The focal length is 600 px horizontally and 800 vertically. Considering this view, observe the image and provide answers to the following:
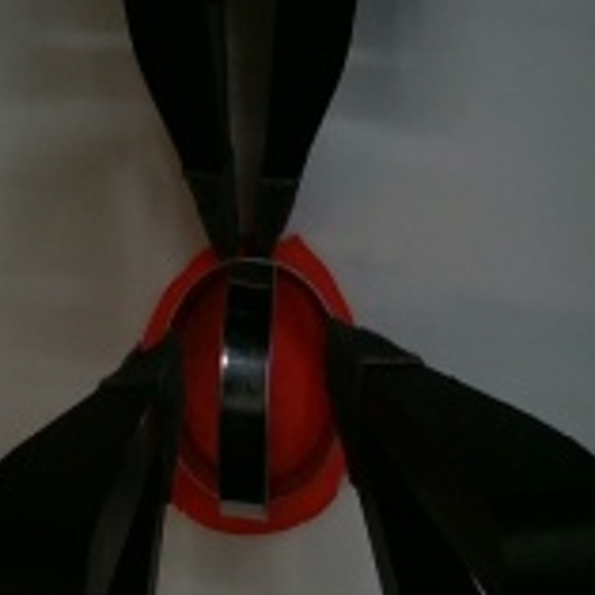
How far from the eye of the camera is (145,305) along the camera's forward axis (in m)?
0.213

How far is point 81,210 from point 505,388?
6.30 inches

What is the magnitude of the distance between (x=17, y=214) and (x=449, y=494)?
0.600 feet

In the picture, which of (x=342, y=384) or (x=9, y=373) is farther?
(x=9, y=373)

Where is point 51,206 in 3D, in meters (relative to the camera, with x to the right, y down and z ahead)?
(-0.092, -0.026, 0.212)

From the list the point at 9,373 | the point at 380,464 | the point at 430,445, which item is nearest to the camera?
the point at 430,445

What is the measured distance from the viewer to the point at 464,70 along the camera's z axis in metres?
0.219

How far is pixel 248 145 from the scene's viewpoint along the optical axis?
21.5 cm

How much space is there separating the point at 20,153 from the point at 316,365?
0.414 ft

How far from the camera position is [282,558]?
0.214 metres

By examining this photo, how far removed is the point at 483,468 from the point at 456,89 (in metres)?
0.156

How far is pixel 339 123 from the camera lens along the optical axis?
21.7cm

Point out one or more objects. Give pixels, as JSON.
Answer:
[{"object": "cutter", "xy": [244, 373]}]

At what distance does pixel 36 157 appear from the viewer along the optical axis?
0.696ft

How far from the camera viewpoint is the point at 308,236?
21.5cm

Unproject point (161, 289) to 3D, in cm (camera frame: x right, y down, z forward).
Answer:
(-5.0, -0.2, 21.3)

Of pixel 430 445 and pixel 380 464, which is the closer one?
pixel 430 445

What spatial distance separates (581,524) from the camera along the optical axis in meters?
0.077
